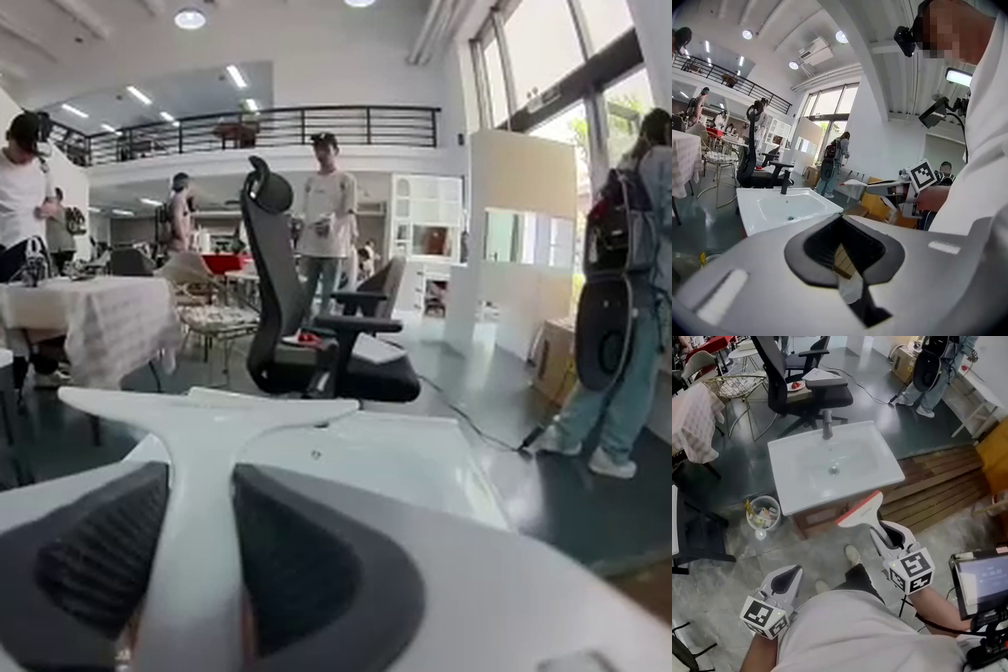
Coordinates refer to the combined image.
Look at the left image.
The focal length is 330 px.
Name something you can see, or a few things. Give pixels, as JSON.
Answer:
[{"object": "handle", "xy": [169, 616]}, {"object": "wide blade", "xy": [232, 420]}]

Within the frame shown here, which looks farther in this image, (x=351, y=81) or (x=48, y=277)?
(x=351, y=81)

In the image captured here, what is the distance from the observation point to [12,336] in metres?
0.971

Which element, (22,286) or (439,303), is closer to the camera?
(22,286)

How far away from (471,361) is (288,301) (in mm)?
2384

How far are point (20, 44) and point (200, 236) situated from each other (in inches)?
276.23

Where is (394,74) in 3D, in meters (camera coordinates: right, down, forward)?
(1.532, -4.961, 5.609)

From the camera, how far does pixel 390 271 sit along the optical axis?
160.3 centimetres

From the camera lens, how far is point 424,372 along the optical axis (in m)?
2.708

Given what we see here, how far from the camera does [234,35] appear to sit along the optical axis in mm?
4872

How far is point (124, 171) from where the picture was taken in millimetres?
5371

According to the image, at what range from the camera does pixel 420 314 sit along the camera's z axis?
14.692 feet

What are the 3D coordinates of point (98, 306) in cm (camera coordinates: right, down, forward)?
(-82.5, -9.8, 93.9)

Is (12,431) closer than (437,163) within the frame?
Yes

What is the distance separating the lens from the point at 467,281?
122.75 inches

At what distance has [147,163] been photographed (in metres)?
5.375

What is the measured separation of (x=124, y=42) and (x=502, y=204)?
772.9 centimetres

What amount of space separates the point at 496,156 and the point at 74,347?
327.6 centimetres
